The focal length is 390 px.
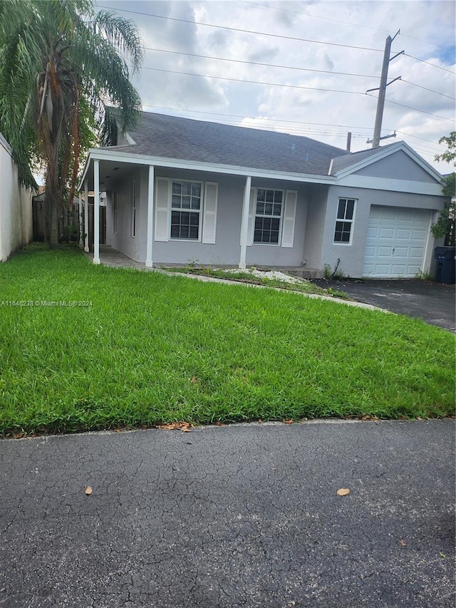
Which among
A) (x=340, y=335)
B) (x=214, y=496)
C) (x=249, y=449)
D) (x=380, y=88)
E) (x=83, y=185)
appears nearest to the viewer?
(x=214, y=496)

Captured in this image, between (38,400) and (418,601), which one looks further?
(38,400)

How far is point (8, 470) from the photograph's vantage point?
238 cm

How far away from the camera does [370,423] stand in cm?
331

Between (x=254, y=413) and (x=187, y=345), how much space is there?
1371mm

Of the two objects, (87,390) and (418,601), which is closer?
(418,601)

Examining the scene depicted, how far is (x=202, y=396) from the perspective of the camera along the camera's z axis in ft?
11.0

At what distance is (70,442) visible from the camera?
8.89 ft

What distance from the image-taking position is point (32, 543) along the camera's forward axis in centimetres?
185

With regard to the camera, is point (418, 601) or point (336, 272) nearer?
point (418, 601)

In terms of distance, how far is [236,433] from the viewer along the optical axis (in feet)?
9.80

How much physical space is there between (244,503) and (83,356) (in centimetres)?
231

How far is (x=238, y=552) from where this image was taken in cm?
188

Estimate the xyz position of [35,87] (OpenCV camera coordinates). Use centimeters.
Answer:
(-551, -619, 1121)

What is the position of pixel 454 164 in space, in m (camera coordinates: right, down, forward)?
(7.41, -4.56, 12.81)

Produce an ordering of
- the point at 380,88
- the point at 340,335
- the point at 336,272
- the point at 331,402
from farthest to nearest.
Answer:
the point at 380,88
the point at 336,272
the point at 340,335
the point at 331,402

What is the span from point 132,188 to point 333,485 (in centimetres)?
1168

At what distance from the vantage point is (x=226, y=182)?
1178 cm

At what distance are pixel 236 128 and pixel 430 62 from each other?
11037 millimetres

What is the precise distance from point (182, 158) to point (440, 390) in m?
8.46

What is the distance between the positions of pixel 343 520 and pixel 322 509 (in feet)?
0.40

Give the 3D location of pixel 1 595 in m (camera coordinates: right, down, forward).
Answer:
(-0.93, 1.19, 1.60)

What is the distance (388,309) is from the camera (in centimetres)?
779
